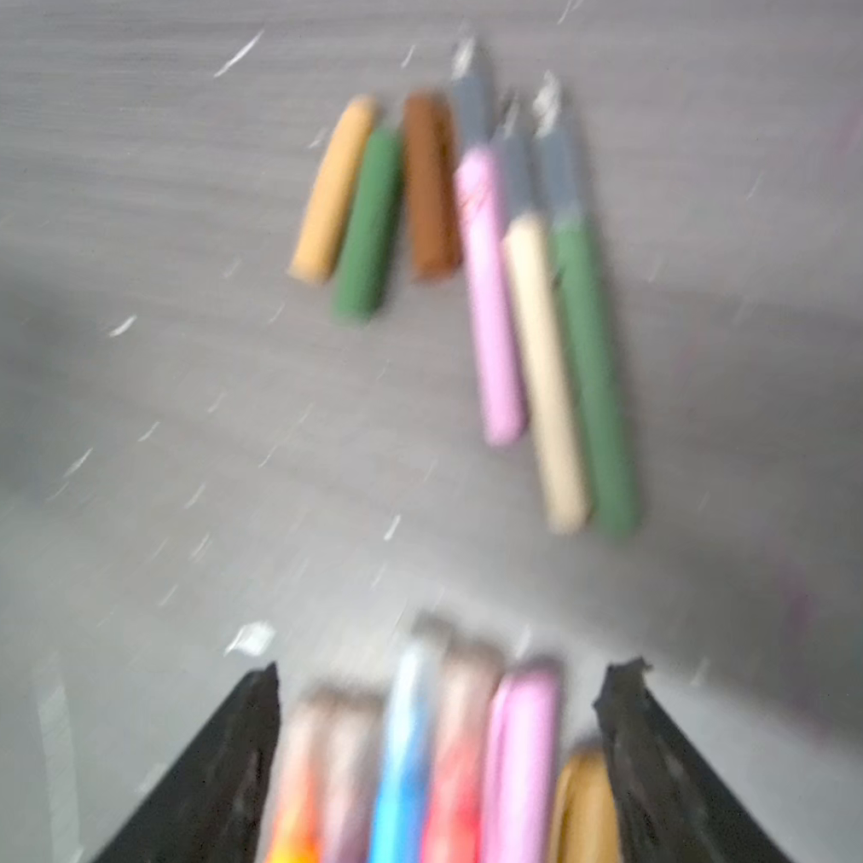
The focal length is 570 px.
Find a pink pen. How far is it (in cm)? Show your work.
Position in the image: (520, 758)
Opposite edges: (485, 770), (554, 775)
Size in pixels = √((554 - 485)² + (775 - 770)²) = 69 px
True size ≈ 1.8 cm
Distance from the camera = focal length · true size / size in pixels = 570 · 1.8 / 69 = 14.9 cm
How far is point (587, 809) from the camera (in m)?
0.138
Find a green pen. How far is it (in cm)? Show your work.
Position in the image: (583, 304)
Opposite edges: (545, 75), (621, 533)
Size in pixels = √((621 - 545)² + (533 - 75)²) = 464 px
True size ≈ 13.2 cm
Distance from the camera = focal length · true size / size in pixels = 570 · 13.2 / 464 = 16.2 cm
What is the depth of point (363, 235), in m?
0.184
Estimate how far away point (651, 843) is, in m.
0.077
